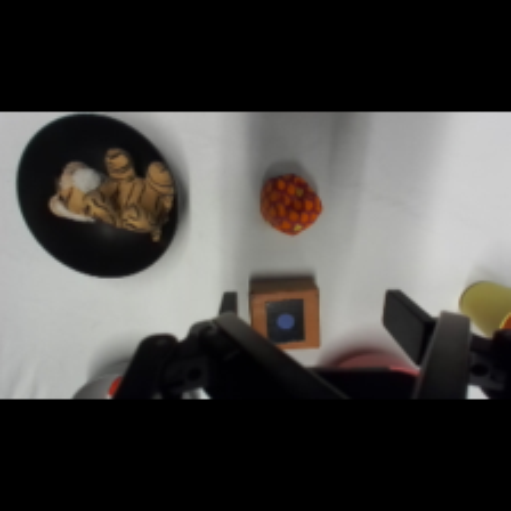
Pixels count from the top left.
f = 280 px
[request] Can I get the width of the red ball?
[reply] 0.068 m
[request] Can you tell how far the red ball is from the camera?
[reply] 0.312 m
[request] Tell me the distance from the viewpoint to the black bowl.
[reply] 0.347 m
